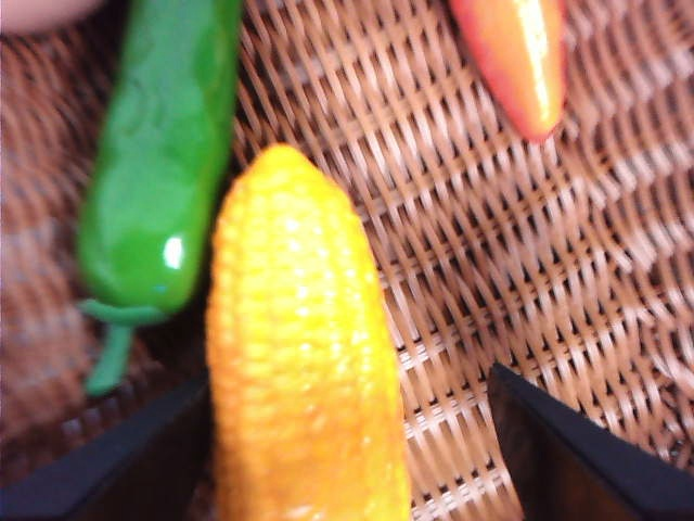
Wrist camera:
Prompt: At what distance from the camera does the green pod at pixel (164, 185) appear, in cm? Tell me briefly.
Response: 11.8 cm or so.

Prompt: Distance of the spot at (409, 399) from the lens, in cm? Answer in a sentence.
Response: I'd say 15.0 cm.

